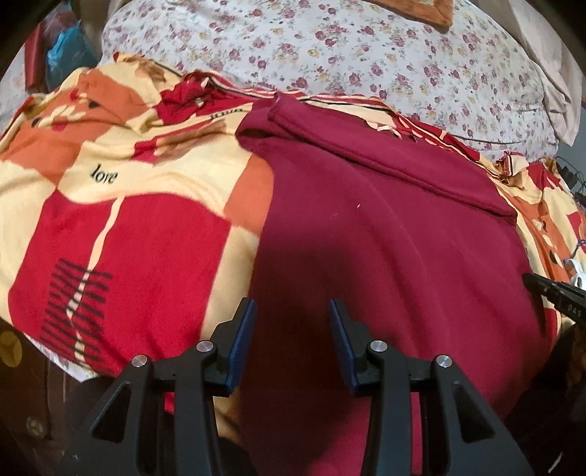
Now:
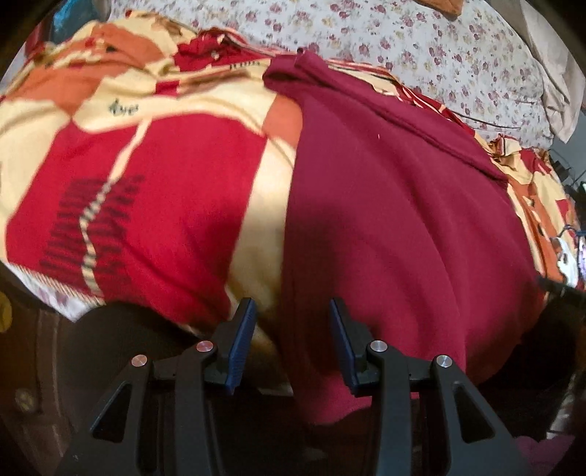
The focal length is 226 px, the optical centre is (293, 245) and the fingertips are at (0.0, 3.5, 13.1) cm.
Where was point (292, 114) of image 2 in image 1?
[261, 184]
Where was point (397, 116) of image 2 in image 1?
[386, 164]
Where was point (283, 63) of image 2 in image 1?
[257, 116]
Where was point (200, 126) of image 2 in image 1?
[165, 208]
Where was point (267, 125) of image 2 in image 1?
[232, 204]
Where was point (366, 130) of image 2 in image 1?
[344, 195]
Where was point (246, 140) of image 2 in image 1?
[208, 228]
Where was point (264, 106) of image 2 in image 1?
[232, 176]
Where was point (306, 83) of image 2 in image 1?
[281, 138]
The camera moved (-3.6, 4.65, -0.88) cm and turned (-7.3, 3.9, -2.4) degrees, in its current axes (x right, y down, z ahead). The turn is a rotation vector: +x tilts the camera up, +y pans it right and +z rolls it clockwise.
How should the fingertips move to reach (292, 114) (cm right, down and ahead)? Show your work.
Match in image 1: (261, 184)
Lens distortion: noticeable, but triangulation still works here
Corrected for the turn = (261, 184) rotated by (7.3, -3.9, 2.4) degrees = (247, 149)
Shift in x = 247 − 292 = -45 px
Pixels from centre = 247 − 293 = -46 px
Depth = (focal length × move right − pixels from centre × move ahead) ÷ shift = (226 × (-3.6) − (-46) × (-0.88)) ÷ (-45) = (-813.6 − 40.48) ÷ (-45) = -854.08 ÷ (-45) = 19.0 cm
Right of the camera ≈ -0.1 cm
Down from the camera ≈ -12.6 cm
From the fingertips = (right, down, depth) − fingertips = (-0.1, -12.6, 19.0) − (0.0, 3.5, 13.1) = (-0.1, -16.1, 5.9) cm
Is that point where the fingertips would close? no
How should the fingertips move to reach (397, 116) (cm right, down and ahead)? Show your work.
Match in image 1: (386, 164)
Lens distortion: too large to triangulate
Depth ≈ 22.4 cm
Right of the camera ≈ 12.8 cm
Down from the camera ≈ -16.0 cm
From the fingertips = (right, down, depth) − fingertips = (12.8, -16.0, 22.4) − (0.0, 3.5, 13.1) = (12.8, -19.5, 9.3) cm
Is that point where the fingertips would close? no
